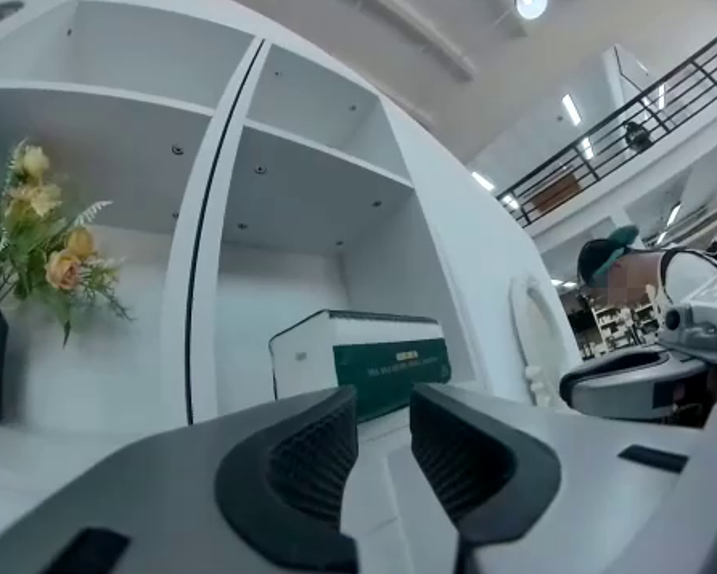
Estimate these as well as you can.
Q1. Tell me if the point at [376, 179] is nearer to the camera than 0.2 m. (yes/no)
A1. No

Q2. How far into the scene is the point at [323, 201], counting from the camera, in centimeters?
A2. The point at [323, 201] sits about 36.4 cm away.

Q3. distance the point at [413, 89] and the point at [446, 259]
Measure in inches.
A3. Best guess: 223.4 in.

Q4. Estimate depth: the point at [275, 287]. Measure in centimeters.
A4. 43.3 cm or so.

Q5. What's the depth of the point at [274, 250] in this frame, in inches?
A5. Roughly 18.0 in.

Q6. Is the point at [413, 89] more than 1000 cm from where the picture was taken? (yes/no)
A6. No

